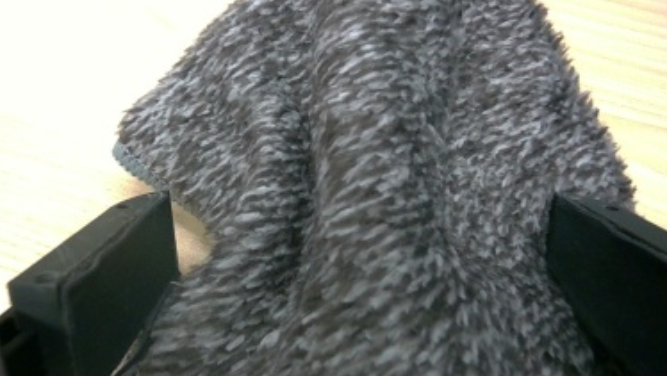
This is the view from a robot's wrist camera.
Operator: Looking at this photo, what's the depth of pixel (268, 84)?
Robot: 8.2 centimetres
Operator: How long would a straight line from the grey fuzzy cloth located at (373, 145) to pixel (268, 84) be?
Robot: 3.5 centimetres
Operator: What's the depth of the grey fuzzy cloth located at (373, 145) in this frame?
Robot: 5.9 centimetres
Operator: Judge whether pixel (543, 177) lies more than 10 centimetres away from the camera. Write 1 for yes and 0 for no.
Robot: 0
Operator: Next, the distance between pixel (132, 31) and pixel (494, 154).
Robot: 12.9 centimetres
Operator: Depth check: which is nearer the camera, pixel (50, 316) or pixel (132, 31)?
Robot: Pixel (50, 316)
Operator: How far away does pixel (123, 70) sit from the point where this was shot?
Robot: 12.7 centimetres
